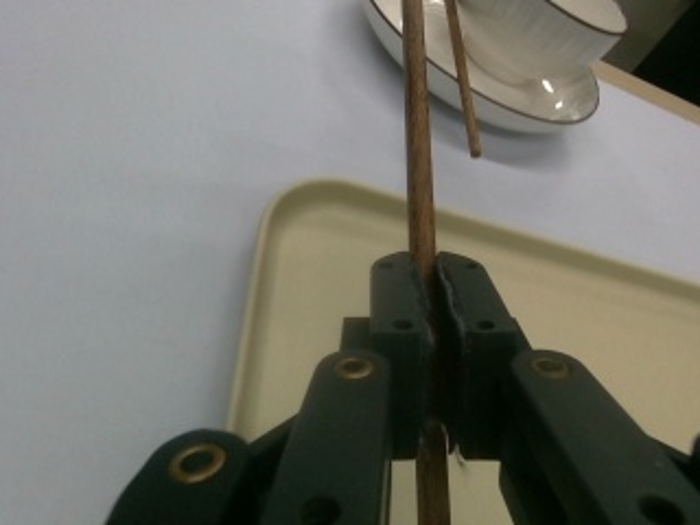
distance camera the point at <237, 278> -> Around 17.5 centimeters.
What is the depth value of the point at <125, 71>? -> Around 21.3 centimeters.
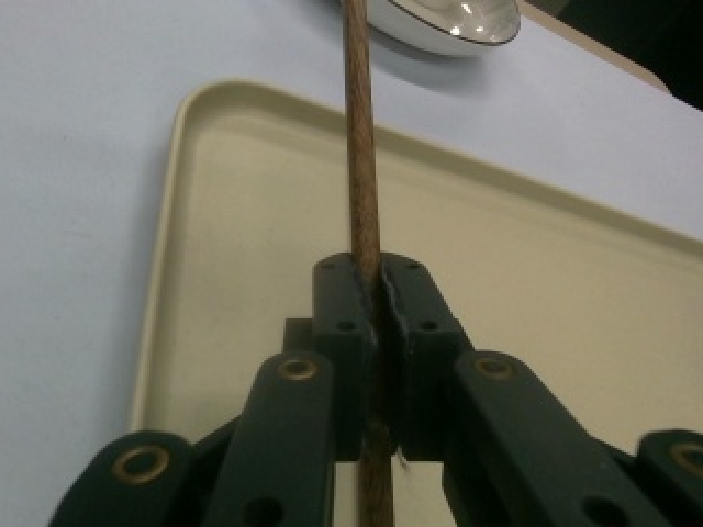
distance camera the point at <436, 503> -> Around 15.3 centimeters.
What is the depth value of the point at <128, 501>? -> Around 4.8 centimeters.
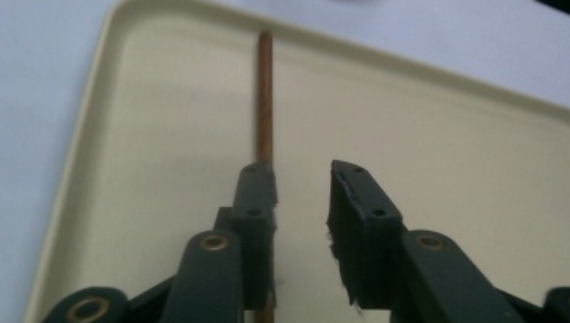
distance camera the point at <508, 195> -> Around 21.9 centimeters.
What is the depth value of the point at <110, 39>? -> Around 14.3 centimeters.
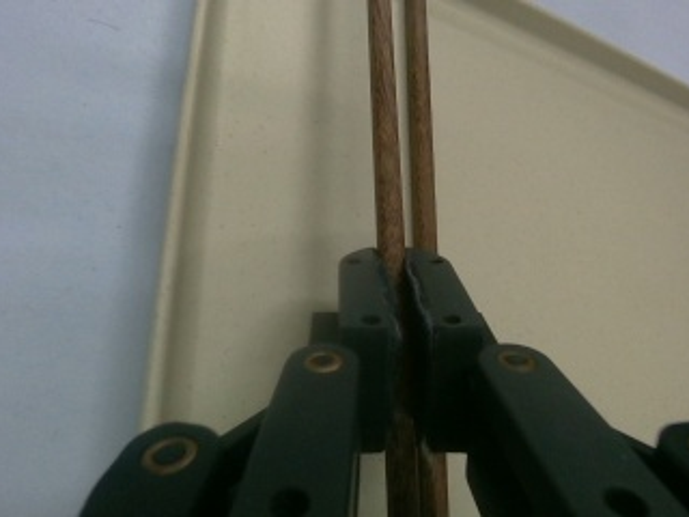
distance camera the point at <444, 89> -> Around 17.8 centimeters.
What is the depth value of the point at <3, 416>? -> Around 8.5 centimeters.
